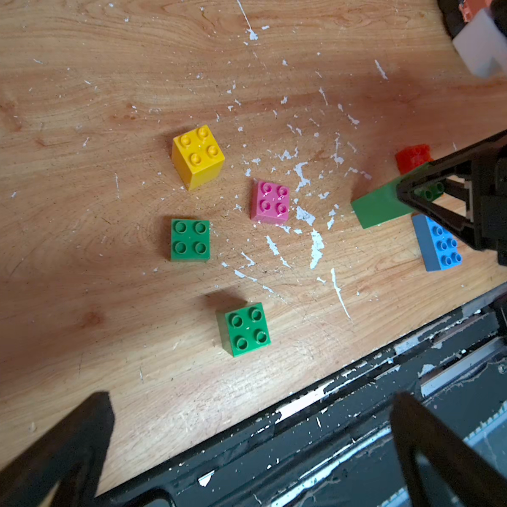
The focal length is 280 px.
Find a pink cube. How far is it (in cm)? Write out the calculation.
Position in the image: (271, 202)
Edge pixels: (250, 200), (289, 203)
Span in pixels = √((289 − 250)² + (203 − 200)²) = 39 px
Actual span ≈ 3.7 cm
Distance = focal length × actual span / span in pixels = 280 × 3.7 / 39 = 26.6 cm
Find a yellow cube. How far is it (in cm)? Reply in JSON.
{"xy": [197, 155], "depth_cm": 22.6}
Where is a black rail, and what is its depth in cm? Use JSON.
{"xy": [344, 408], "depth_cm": 27.2}
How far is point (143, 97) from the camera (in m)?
0.262
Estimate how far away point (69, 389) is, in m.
0.208
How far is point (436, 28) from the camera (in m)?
0.407
